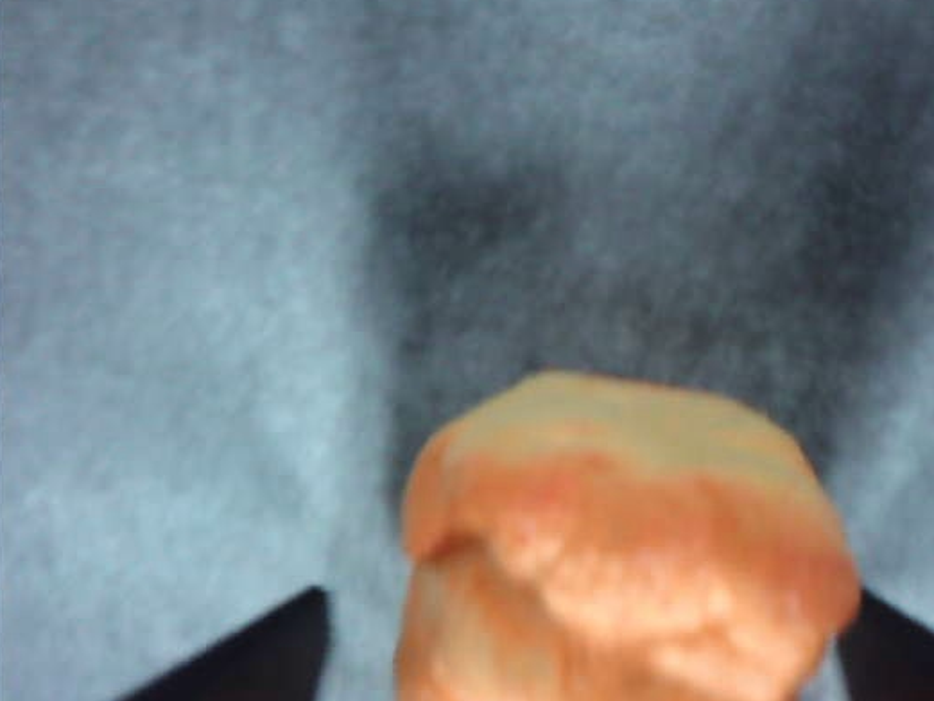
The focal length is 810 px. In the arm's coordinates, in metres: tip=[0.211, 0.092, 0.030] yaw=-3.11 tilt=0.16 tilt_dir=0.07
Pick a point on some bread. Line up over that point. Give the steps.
Bread: at (633, 583)
Spot straight below the gripper: (585, 609)
Gap right in the image ≈ 0.010 m
Gap up in the image ≈ 0.022 m
Image right, in the arm's axes = (cos(yaw), sin(yaw)) = (cos(-3.11), sin(-3.11)) = (-1.000, -0.032)
Image up, in the arm's axes = (-sin(yaw), cos(yaw)) = (0.032, -1.000)
Move = gap right × image right + gap up × image up = 0.010 × (-1.000, -0.032) + 0.022 × (0.032, -1.000) = (-0.009, -0.022) m
Goal = tip + move = (0.211, 0.092) + (-0.009, -0.022) = (0.202, 0.070) m
Length of the move = √((-0.009)² + (-0.022)²) = 0.024 m
Lined up to begin with (within 0.02 m)? 0.024 ≥ 0.02, so no
